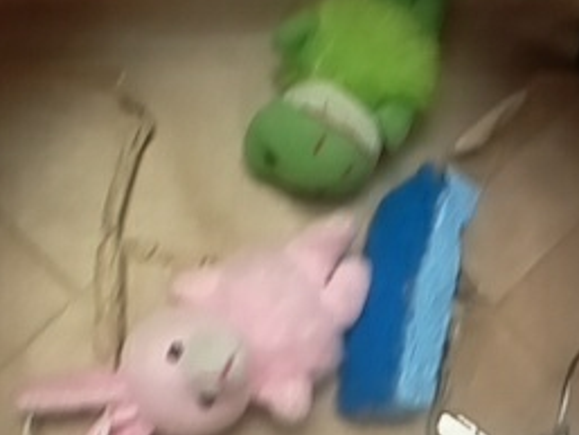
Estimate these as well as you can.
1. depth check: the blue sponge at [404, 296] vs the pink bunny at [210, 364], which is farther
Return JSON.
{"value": "blue sponge"}
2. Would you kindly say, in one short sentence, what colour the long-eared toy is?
The long-eared toy is pink.
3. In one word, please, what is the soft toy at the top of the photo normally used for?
Playing
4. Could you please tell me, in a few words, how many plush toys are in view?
Two plush toys
